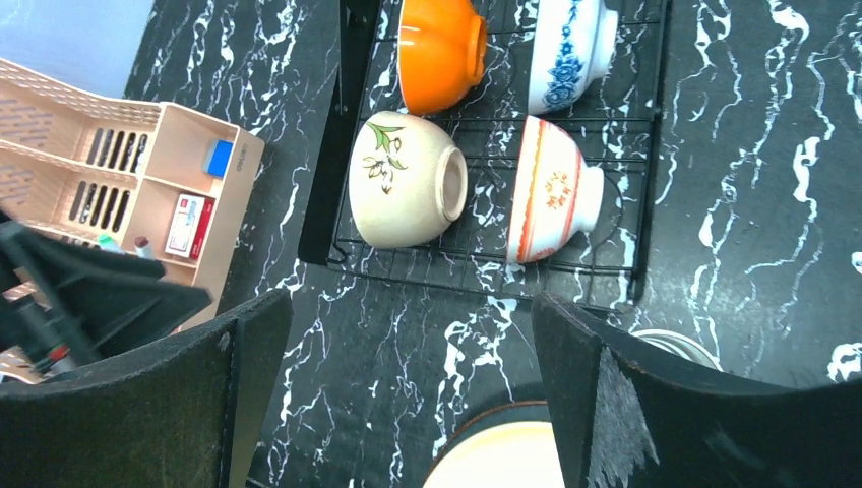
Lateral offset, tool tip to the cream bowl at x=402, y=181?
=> Maybe 1.2cm to the left.
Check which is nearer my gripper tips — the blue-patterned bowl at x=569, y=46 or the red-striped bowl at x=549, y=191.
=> The red-striped bowl sits closer.
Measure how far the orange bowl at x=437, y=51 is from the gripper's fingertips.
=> 26.3cm away.
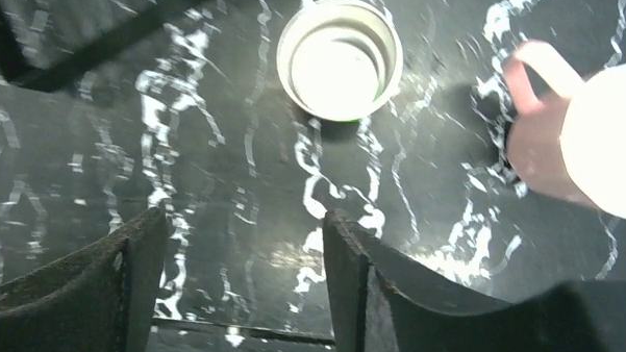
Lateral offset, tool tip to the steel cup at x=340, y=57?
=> Maybe 7.0cm to the right.
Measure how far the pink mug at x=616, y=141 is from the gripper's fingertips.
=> 21.6cm away.
